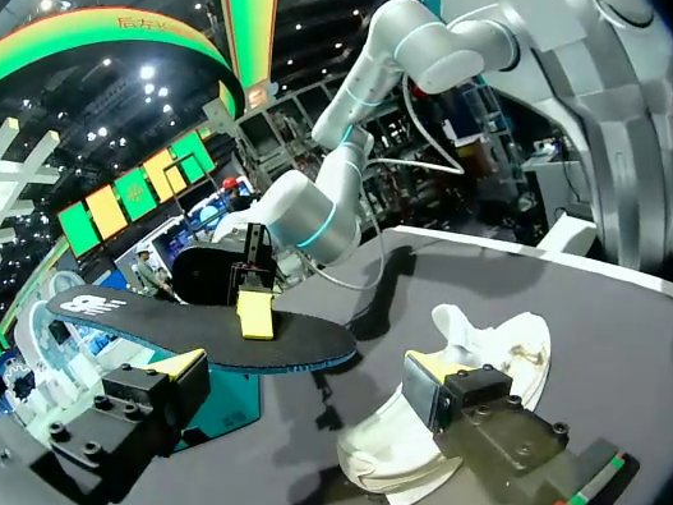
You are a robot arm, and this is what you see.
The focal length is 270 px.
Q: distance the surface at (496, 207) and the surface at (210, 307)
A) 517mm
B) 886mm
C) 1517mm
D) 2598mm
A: D) 2598mm
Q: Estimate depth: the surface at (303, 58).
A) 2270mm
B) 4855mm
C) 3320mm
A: B) 4855mm
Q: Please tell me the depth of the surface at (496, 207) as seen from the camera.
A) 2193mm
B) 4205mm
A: A) 2193mm
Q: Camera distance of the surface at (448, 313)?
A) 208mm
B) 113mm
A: A) 208mm
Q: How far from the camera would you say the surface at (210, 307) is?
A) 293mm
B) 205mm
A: B) 205mm
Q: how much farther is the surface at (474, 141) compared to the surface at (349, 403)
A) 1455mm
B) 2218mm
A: B) 2218mm
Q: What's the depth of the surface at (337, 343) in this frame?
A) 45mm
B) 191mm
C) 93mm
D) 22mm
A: B) 191mm
